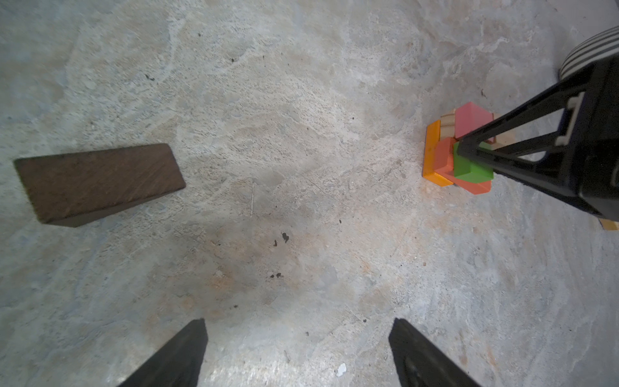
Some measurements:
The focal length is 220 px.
### Someone says the dark brown block located at (x=80, y=187) is nearer to the camera than the pink cube located at (x=474, y=116). Are they right?
yes

### Suppose a depth-based mist overlay is applied to the picture. Which of the green block located at (x=469, y=171) or the dark brown block located at (x=80, y=187) would be hidden less by the mist?
the dark brown block

### Pushing the pink cube located at (x=474, y=116) away from the dark brown block located at (x=80, y=187): left or right, camera view?
right

### To slide the green block located at (x=469, y=171) away from the dark brown block located at (x=80, y=187), which way do I push it, left or right, from the camera's view?
right

### With pixel x increasing to the right, is the image centre's x minus the green block located at (x=469, y=171)'s x-coordinate negative or positive?
negative

